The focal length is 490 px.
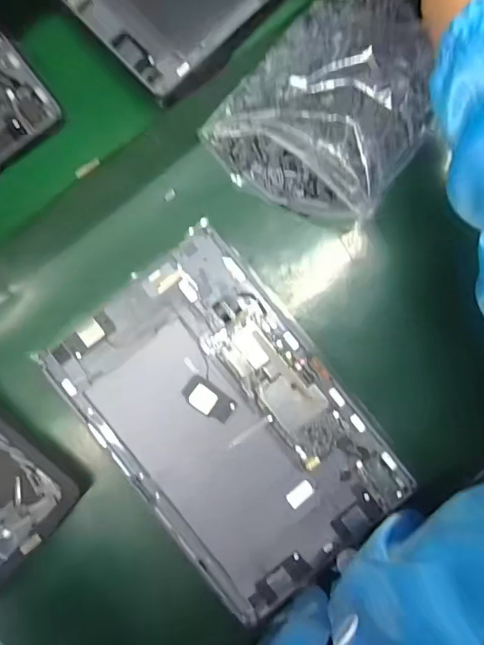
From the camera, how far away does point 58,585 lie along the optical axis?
418mm

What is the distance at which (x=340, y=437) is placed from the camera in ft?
1.219

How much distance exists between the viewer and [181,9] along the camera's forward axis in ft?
1.299

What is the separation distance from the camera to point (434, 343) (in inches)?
17.06

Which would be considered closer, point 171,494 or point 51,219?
point 171,494

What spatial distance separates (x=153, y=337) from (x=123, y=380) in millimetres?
40

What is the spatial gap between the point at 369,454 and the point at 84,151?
13.14 inches

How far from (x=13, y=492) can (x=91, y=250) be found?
7.75 inches

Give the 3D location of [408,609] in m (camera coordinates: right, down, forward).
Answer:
(0.083, 0.142, 0.244)

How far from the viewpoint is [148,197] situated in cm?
40.4

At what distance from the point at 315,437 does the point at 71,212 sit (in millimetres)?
268

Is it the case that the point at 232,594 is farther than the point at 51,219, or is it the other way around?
the point at 51,219

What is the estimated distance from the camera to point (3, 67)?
40.1 centimetres

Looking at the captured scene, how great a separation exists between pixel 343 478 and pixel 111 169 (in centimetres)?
31.0

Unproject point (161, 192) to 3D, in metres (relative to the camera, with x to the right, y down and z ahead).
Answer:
(-0.066, -0.107, 0.404)

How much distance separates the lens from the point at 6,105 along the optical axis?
1.305ft

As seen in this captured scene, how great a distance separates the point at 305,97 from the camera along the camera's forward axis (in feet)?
1.283

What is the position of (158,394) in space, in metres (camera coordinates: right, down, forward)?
(-0.063, 0.055, 0.370)

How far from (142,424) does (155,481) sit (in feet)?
0.143

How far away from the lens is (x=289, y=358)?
1.225ft
